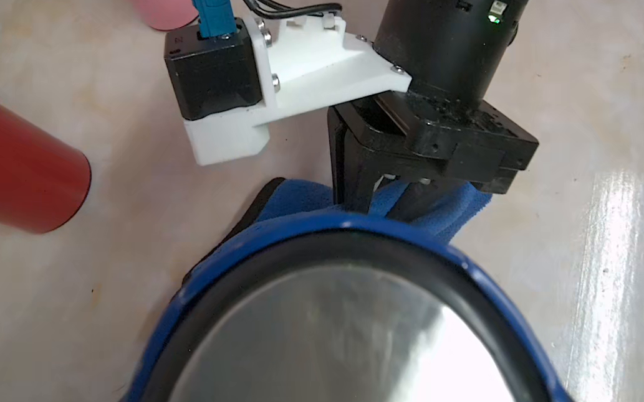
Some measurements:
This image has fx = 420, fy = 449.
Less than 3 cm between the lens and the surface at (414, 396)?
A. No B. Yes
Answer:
A
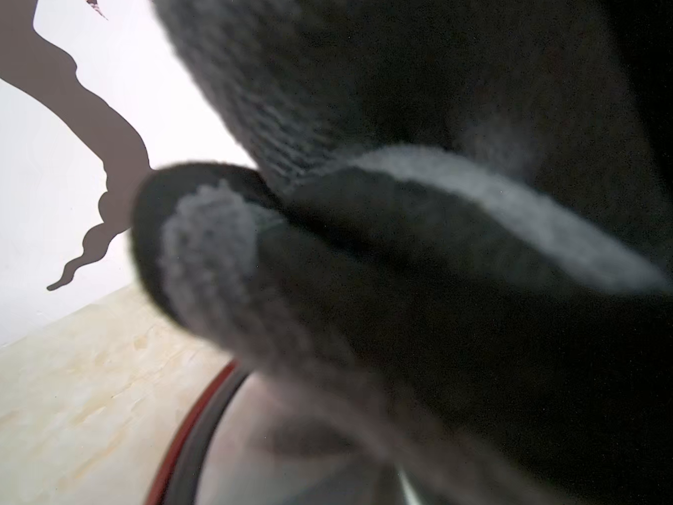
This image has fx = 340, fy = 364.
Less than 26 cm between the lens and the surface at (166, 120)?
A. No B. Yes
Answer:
A
